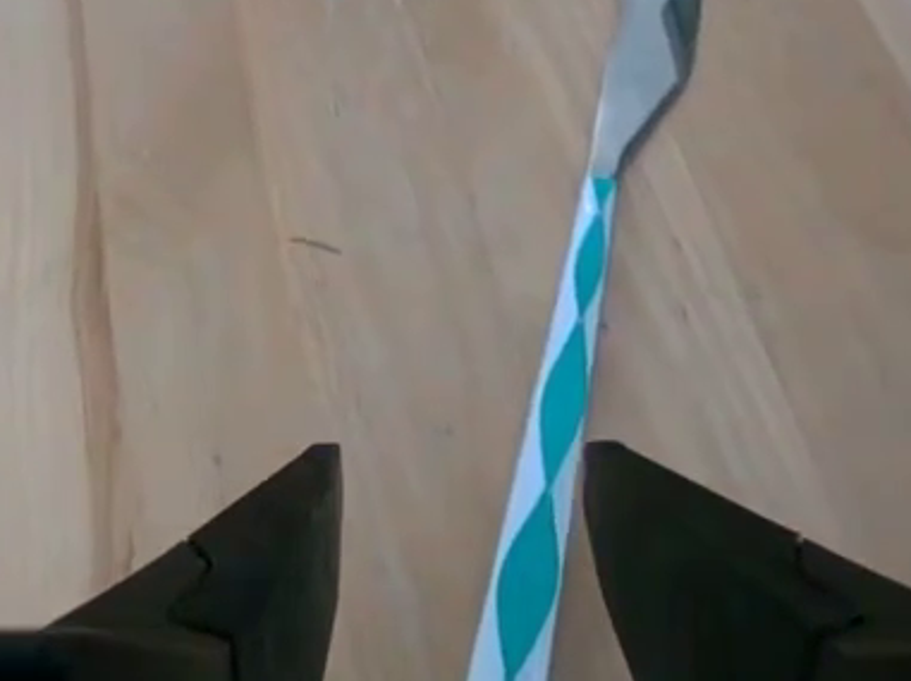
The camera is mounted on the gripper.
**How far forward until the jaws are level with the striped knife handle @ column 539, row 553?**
Around 22 mm.

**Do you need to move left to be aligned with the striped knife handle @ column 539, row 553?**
No.

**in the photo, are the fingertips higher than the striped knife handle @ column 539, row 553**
Yes.

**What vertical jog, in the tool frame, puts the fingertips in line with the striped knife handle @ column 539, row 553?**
Down by 30 mm.

